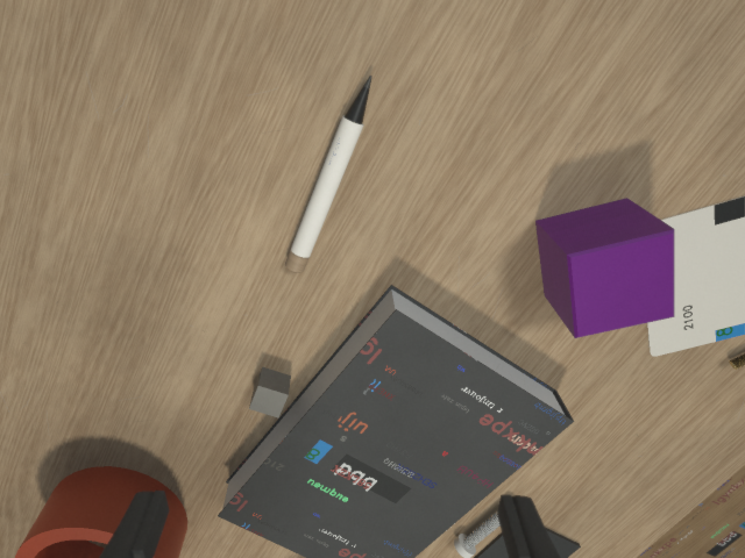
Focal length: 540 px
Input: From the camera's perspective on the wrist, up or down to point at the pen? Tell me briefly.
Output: The answer is up.
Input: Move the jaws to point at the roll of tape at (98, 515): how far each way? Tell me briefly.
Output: You'd go 14.5 cm to the left and 17.8 cm down.
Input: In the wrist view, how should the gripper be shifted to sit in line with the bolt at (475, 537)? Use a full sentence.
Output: The offset is 9.5 cm to the right and 23.0 cm down.
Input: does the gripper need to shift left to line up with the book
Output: no
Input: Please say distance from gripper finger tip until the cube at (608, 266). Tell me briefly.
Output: 17.8 cm, roughly.
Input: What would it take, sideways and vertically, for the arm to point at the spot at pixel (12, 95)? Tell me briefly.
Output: It needs 15.7 cm to the left and 6.0 cm up.
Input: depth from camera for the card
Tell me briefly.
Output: The card sits about 29.1 cm away.
